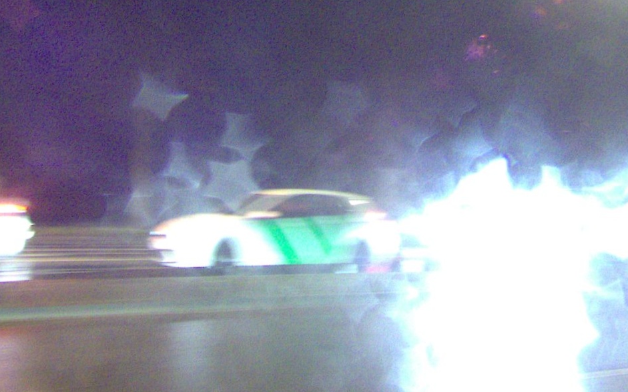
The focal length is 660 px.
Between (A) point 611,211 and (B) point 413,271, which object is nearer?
(B) point 413,271

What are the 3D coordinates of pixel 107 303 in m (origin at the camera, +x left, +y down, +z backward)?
(2.32, 1.16, -7.33)

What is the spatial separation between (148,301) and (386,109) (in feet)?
67.5

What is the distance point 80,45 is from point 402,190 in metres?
23.5

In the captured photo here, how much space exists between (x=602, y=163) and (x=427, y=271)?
3688cm

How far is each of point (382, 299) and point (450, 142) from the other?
32.3m

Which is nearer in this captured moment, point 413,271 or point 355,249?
point 413,271

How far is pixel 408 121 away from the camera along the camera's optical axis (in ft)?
97.3

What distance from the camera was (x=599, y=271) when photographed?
1169cm

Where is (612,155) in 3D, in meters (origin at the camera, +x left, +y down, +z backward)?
(-19.29, -2.50, -43.23)

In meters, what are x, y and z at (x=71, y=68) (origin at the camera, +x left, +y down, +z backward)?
(8.87, -4.48, -23.69)

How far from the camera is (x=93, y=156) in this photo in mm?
34084

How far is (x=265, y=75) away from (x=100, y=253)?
26.2 m

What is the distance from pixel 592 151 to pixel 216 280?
126 ft

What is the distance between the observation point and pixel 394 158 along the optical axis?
94.0 feet

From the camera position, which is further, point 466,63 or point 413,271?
point 466,63

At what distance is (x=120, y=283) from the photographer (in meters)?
8.09

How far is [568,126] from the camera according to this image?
45256 millimetres

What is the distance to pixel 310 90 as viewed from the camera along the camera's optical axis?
1488 inches

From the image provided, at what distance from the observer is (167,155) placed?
118 ft

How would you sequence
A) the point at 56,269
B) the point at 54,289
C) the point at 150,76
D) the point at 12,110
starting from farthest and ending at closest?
the point at 12,110 → the point at 150,76 → the point at 56,269 → the point at 54,289

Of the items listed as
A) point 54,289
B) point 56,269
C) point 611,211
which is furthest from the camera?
point 611,211

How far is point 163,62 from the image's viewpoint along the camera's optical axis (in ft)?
71.8
